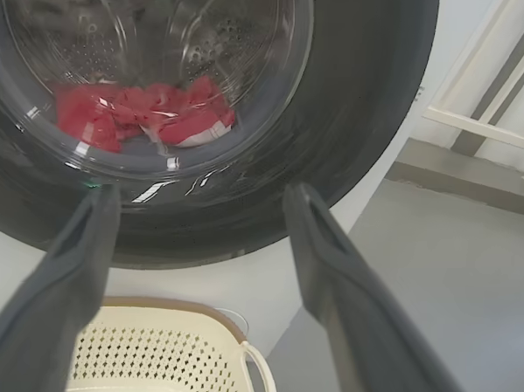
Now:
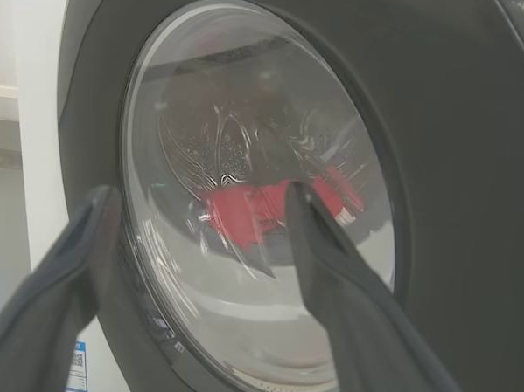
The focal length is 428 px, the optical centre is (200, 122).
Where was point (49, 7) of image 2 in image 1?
out of view
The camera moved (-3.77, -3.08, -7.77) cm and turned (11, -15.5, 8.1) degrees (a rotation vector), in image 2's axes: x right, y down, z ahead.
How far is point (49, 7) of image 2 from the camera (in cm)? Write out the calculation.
In image 1: out of view, so can't triangulate
Depth by eye: about 43.7 cm
